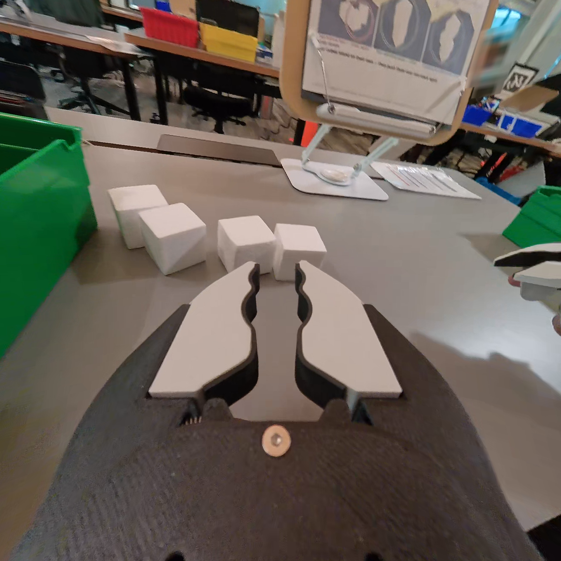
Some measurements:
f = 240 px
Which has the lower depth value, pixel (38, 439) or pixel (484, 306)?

pixel (38, 439)

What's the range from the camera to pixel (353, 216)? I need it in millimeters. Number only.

432

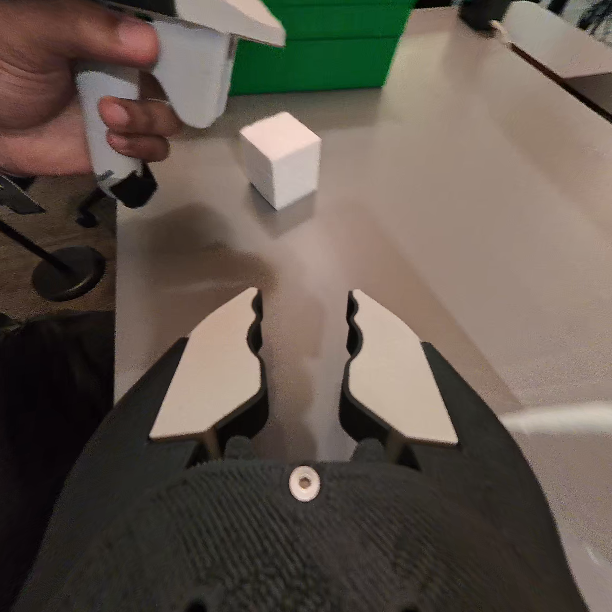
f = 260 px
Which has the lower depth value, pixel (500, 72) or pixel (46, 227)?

pixel (500, 72)

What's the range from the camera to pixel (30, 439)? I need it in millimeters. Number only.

170

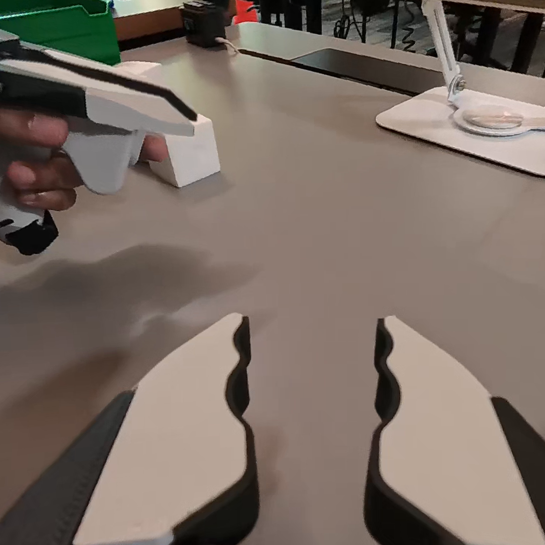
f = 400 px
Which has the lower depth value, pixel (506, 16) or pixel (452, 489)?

pixel (452, 489)

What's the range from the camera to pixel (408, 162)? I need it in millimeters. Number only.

415

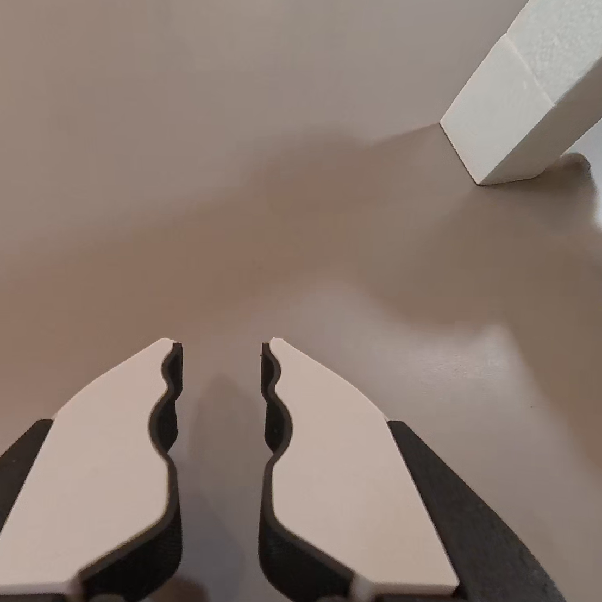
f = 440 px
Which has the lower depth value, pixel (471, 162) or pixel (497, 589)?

pixel (497, 589)

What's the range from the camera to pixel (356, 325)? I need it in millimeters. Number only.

204

